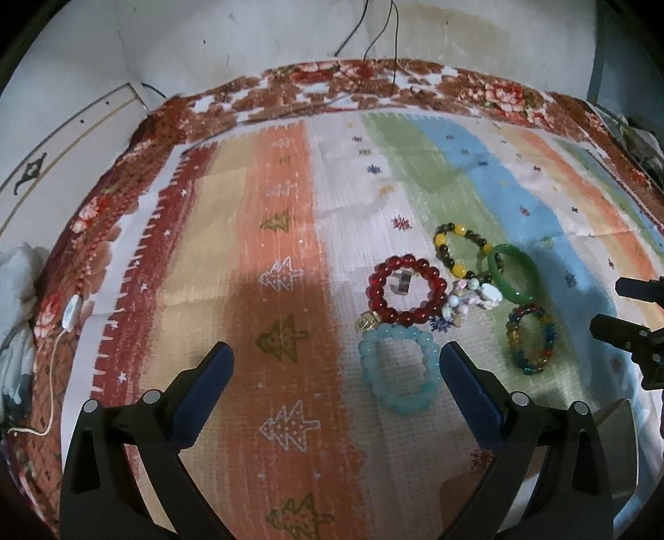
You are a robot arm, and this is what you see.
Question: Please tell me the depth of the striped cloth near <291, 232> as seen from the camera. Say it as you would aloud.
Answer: two hundred sixty-six millimetres

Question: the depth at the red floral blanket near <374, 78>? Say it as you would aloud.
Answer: six hundred twenty-eight millimetres

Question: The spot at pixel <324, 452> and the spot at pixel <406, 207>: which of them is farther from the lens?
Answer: the spot at pixel <406, 207>

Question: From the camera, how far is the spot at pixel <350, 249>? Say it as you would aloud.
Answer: two hundred forty-eight millimetres

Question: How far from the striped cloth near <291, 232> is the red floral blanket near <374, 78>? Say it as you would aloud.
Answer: six hundred ninety-nine millimetres

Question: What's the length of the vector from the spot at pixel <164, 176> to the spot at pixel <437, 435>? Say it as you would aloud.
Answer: five hundred fifty-eight millimetres

